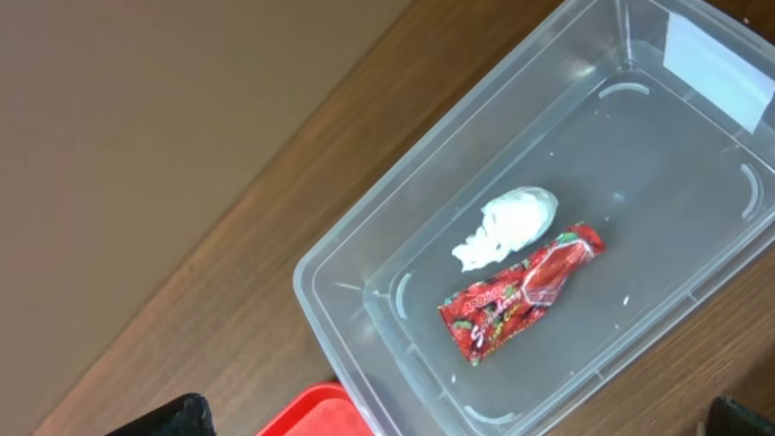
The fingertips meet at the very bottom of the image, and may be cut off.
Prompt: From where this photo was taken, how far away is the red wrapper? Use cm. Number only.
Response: 39.4

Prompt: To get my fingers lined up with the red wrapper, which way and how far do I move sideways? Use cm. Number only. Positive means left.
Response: -3.3

